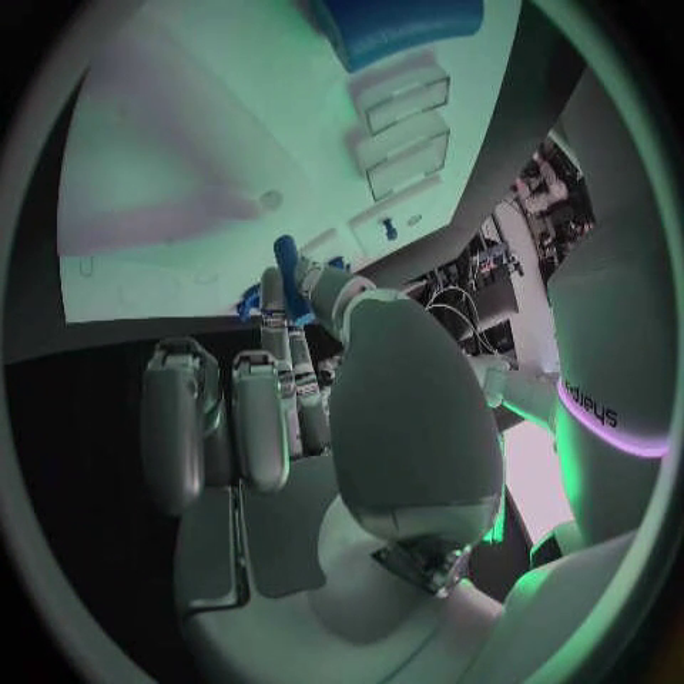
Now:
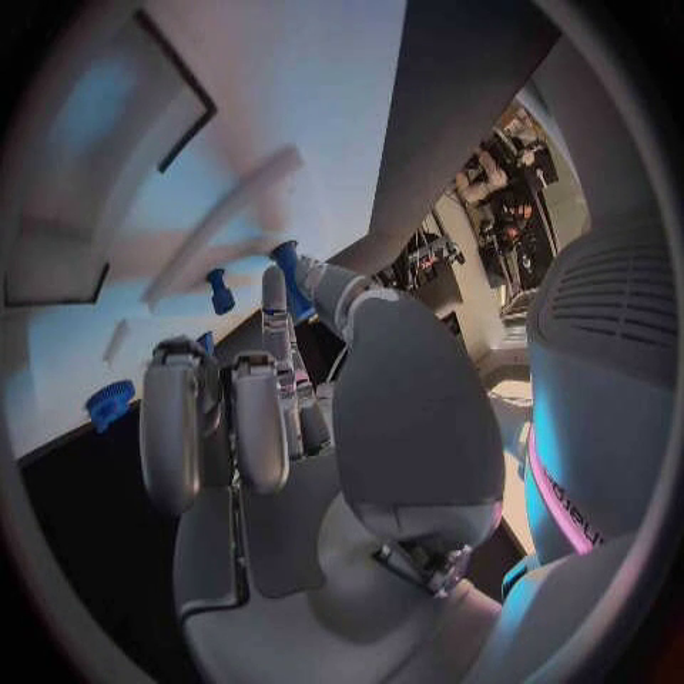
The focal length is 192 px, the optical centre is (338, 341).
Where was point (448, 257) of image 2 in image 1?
[506, 264]
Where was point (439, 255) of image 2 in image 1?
[498, 262]
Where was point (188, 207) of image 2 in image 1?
[402, 185]
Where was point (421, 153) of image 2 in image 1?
[485, 178]
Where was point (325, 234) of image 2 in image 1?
[430, 217]
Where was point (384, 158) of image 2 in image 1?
[467, 181]
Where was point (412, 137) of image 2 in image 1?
[482, 171]
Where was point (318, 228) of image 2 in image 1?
[429, 213]
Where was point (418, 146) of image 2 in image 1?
[484, 174]
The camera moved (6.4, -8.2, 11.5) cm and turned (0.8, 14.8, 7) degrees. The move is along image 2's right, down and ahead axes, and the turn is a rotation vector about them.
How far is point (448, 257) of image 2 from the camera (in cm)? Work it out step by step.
Same point in image 1: (506, 264)
Lens distortion: too large to triangulate
Estimated depth ≈ 129.8 cm
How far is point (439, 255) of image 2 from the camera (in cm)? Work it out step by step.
Same point in image 1: (498, 262)
Lens distortion: too large to triangulate
Estimated depth ≈ 130.2 cm
